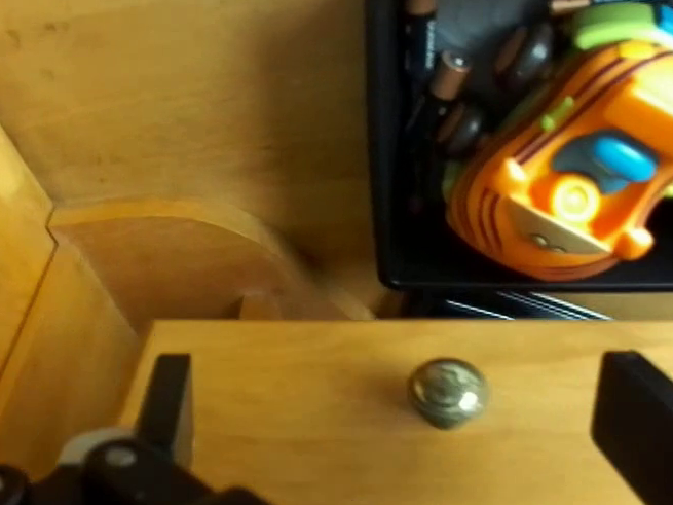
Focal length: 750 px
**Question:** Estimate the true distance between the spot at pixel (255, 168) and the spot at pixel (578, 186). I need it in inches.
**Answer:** 6.3 inches

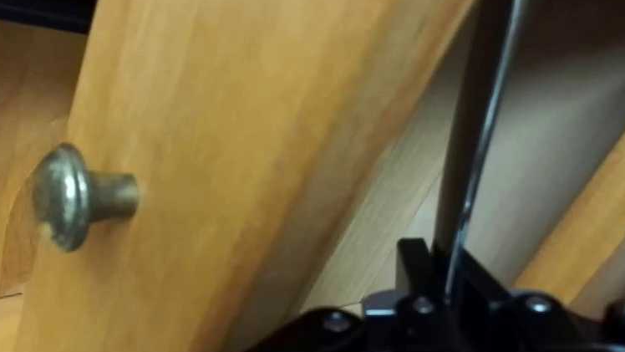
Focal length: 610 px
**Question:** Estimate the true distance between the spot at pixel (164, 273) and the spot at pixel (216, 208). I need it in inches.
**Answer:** 0.9 inches

